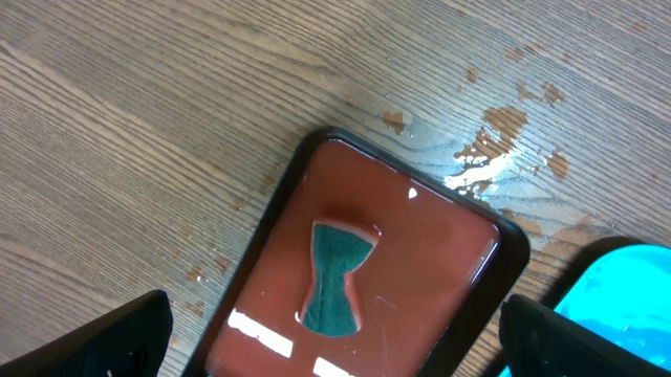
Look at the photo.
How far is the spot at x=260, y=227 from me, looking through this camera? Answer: ~27.9 centimeters.
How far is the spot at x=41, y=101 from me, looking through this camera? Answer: ~30.5 centimeters.
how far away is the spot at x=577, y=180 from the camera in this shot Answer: ~27.3 centimeters.
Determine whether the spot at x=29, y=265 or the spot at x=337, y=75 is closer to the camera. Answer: The spot at x=337, y=75.
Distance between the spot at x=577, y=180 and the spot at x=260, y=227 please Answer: ~25.9 centimeters.
